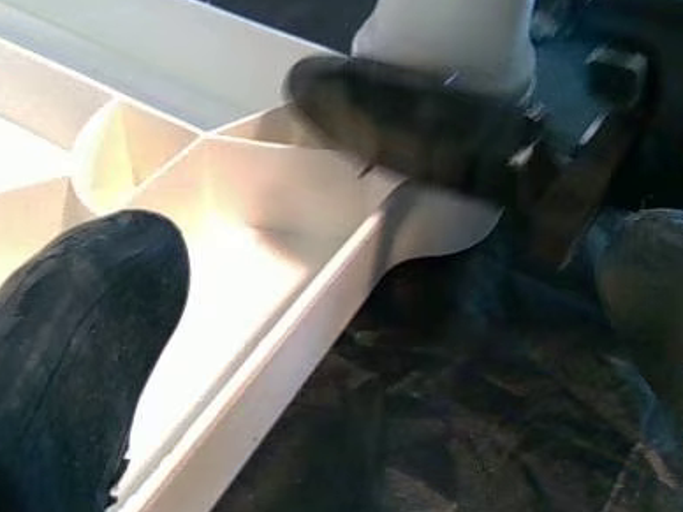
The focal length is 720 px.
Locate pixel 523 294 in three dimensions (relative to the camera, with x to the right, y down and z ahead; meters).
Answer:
(0.050, 0.011, 0.203)

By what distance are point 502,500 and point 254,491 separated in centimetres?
5.5

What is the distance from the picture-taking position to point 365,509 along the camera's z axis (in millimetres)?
162

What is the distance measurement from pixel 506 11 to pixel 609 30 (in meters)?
0.023

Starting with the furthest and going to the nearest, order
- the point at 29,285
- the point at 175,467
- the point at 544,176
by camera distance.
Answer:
the point at 544,176
the point at 175,467
the point at 29,285

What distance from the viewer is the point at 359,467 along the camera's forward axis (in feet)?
0.552

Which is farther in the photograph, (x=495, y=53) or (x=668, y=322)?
(x=495, y=53)

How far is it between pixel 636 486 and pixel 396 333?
66 mm

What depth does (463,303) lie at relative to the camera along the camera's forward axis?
0.201 m

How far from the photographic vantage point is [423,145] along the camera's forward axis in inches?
6.51

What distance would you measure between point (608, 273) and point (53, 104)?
6.67 inches

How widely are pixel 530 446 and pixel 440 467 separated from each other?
0.073 feet

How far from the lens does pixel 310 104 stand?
0.183 metres

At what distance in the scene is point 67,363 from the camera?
67mm

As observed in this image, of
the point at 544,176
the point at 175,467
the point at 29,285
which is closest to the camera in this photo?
the point at 29,285

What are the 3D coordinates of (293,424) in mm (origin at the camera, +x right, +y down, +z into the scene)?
(-12, 40, 175)

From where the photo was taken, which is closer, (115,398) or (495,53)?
(115,398)

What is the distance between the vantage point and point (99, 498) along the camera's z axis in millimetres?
78

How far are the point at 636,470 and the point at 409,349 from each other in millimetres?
59

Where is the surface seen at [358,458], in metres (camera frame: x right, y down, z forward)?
(0.004, 0.046, 0.170)

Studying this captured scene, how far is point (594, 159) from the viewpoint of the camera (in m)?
0.148

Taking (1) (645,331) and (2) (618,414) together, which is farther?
(2) (618,414)

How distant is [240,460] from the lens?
0.511 feet
